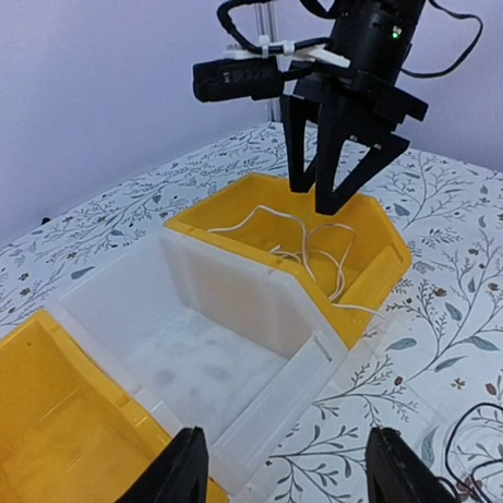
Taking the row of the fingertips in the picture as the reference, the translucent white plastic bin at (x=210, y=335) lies above it.
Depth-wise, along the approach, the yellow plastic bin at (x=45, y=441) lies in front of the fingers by 0.073 m.
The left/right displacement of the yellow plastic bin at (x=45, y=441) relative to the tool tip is 0.183 m left.
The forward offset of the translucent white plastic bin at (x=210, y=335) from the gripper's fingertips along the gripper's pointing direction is 0.181 m.
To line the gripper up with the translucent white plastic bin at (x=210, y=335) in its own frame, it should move 0.064 m left and 0.101 m down.
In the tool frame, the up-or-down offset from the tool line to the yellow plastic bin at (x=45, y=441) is 0.132 m down.
